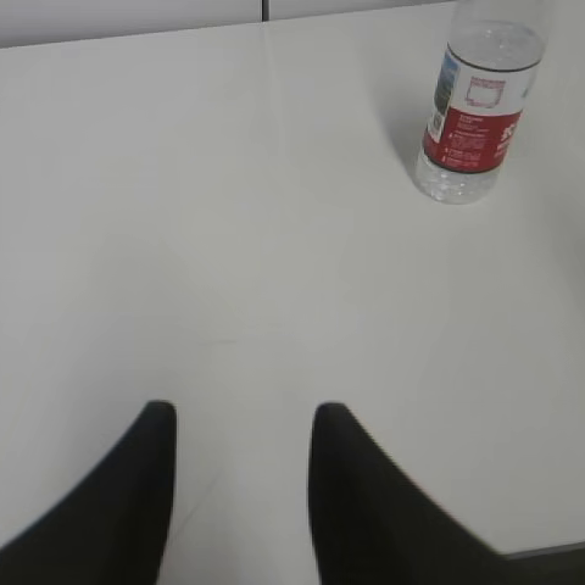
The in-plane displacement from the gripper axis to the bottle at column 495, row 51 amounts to 16.1 cm right and 6.9 cm up.
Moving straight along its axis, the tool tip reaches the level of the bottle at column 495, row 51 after 31.3 cm.
